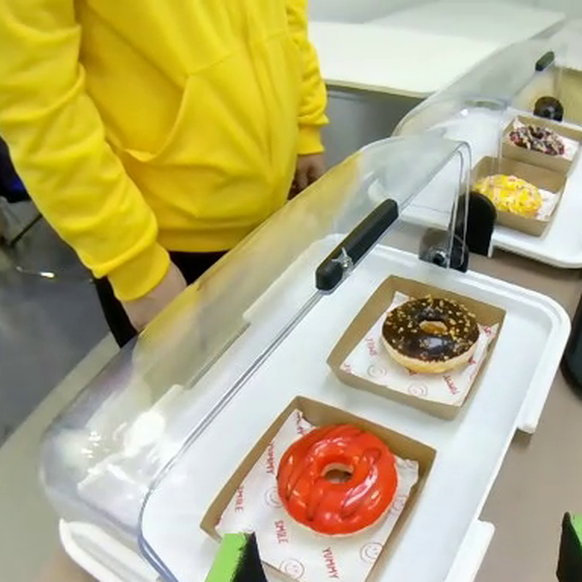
> In a frame centered on the chocolate donut located at <431, 334> with image x pointing right, is the x coordinate of the red-glazed donut located at <326, 506> positive or negative?
negative
> To move the view from the chocolate donut located at <431, 334> over to the red-glazed donut located at <326, 506>, should the camera pan right or left?
left
> Rejecting the object shown higher in the frame, which of the chocolate donut located at <431, 334> or the red-glazed donut located at <326, 506> would be chosen?
the red-glazed donut
> To slide the square brown cardboard holder located at <487, 314> to the nearest side edge of the photo, which way should it move, right or left?
right
